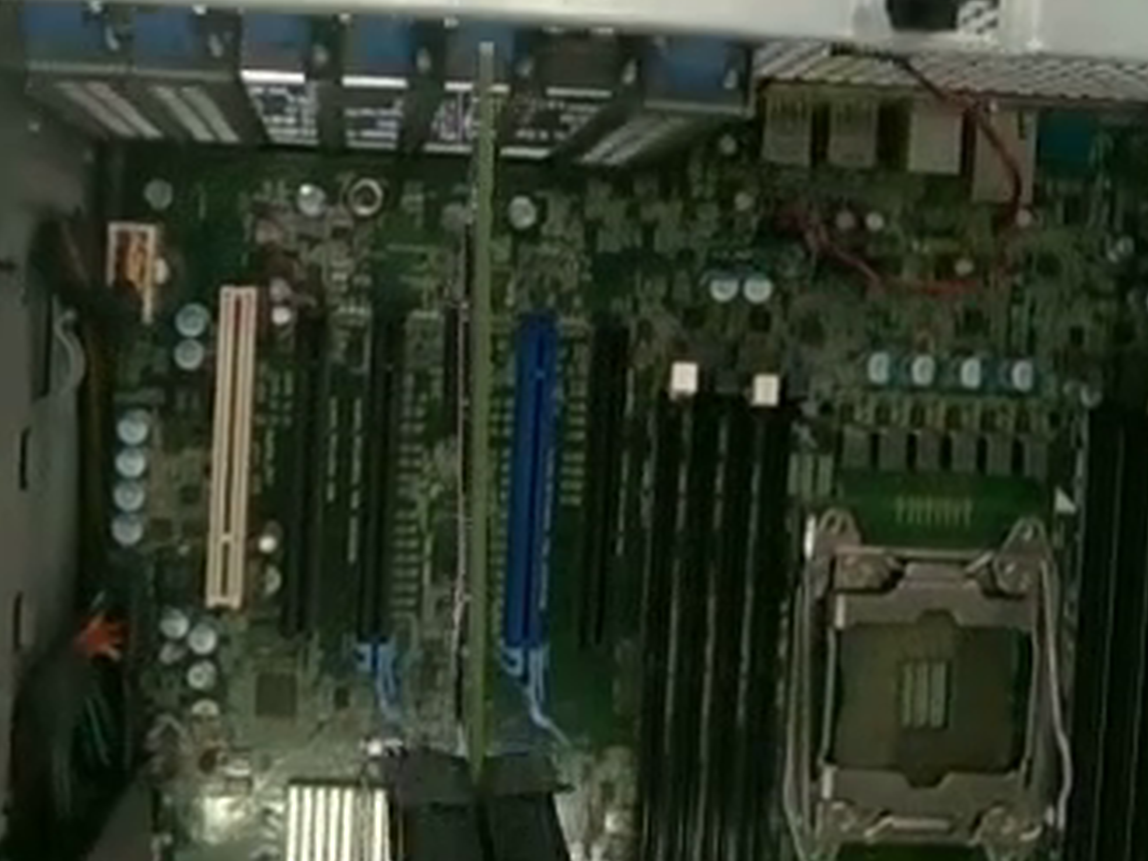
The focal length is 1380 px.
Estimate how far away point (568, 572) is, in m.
0.386
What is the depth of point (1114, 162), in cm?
38.8
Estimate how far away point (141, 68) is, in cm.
27.1
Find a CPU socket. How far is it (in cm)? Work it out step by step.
Pixel: (925, 663)
Endpoints: (921, 845), (931, 552)
Size in pixels = sqrt((931 - 921)^2 + (845 - 552)^2) = 293 px
True size: about 8.3 cm
Depth = focal length * true size / size in pixels = 1380 * 8.3 / 293 = 39.1 cm
